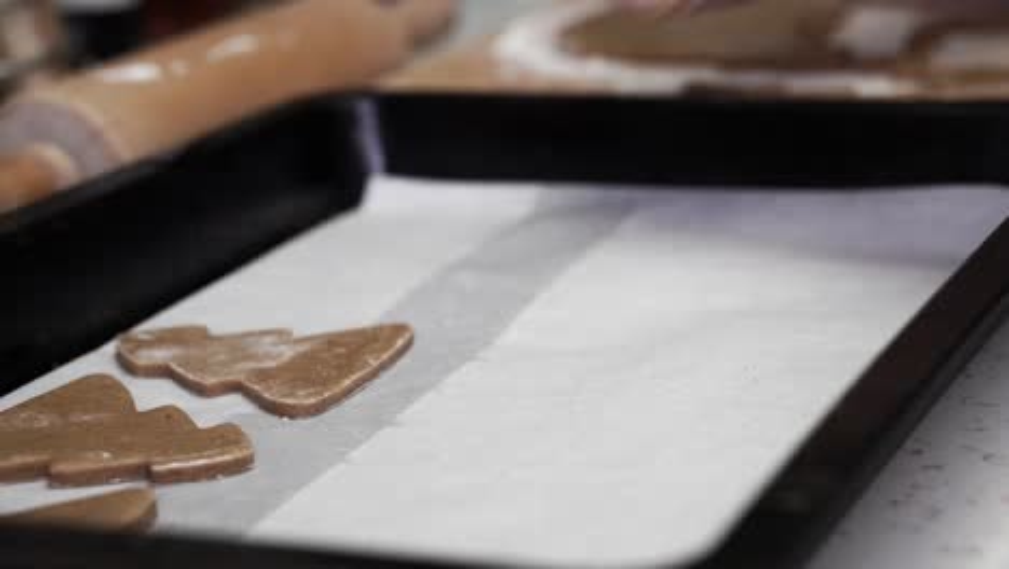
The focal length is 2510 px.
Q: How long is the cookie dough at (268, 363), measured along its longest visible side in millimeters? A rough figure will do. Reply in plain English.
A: That's around 78mm.
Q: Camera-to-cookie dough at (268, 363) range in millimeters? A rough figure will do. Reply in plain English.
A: Depth: 710mm.
